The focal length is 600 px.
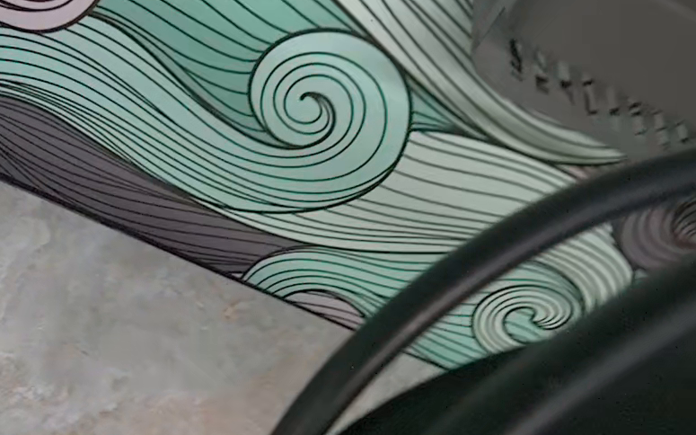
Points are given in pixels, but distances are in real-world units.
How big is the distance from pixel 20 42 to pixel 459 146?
38.4 centimetres

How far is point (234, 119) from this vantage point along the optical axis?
0.546 m

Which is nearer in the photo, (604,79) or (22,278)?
(604,79)

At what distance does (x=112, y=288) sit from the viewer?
54.6cm

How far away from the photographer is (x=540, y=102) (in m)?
0.340

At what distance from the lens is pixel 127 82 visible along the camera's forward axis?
1.735 ft

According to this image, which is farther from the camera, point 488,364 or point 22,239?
point 22,239

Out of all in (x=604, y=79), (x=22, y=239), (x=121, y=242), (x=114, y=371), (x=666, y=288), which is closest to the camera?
(x=666, y=288)

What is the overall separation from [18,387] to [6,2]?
0.989 ft

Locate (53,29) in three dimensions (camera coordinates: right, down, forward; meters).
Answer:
(-0.250, -0.150, 0.504)

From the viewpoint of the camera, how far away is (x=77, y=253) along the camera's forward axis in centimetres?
55.3

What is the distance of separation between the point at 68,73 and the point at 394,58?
278mm

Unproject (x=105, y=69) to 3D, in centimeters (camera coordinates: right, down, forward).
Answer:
(-21.3, -12.1, 52.4)

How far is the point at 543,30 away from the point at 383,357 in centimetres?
26.4

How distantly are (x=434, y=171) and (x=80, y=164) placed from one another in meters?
0.336

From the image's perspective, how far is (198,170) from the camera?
577mm

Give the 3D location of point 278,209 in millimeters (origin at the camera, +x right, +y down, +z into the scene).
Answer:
(-71, -5, 600)

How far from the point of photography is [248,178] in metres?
0.580

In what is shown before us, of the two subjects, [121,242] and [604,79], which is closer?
[604,79]

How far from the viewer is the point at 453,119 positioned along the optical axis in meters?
0.536

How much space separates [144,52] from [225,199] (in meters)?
0.149

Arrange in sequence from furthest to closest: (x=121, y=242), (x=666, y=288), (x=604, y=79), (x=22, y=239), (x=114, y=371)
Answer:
(x=121, y=242), (x=22, y=239), (x=114, y=371), (x=604, y=79), (x=666, y=288)

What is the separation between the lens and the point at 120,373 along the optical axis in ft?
1.621
